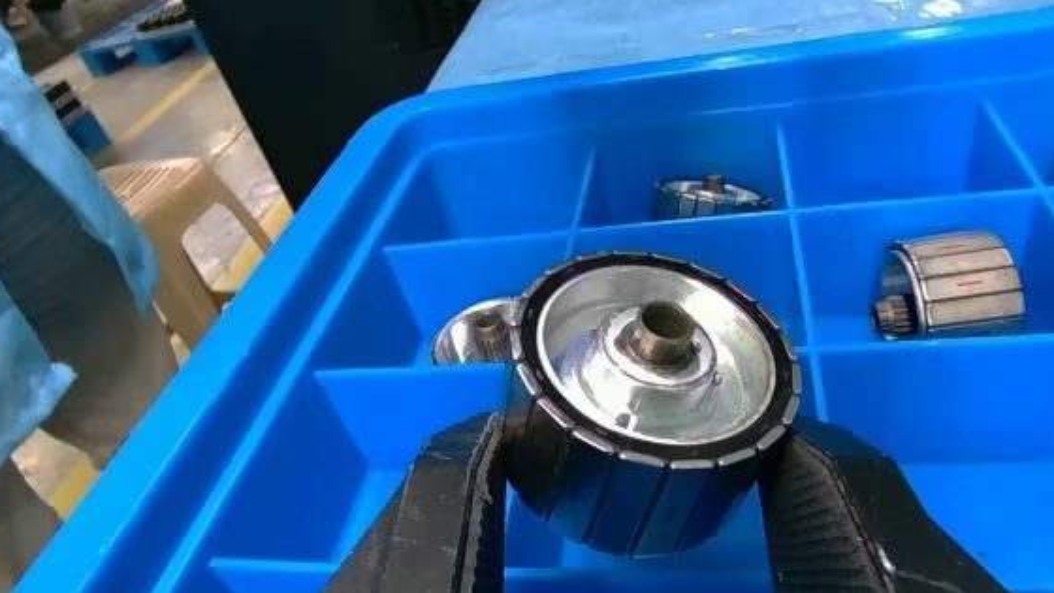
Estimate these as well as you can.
**The roller at (650, 400) — how wide is it in reality?
(A) 3.4 cm
(B) 6.7 cm
(C) 13.4 cm**
(A)

**The roller at (650, 400) is how far from the camera?
(A) 8.6 cm
(B) 16.9 cm**
(A)

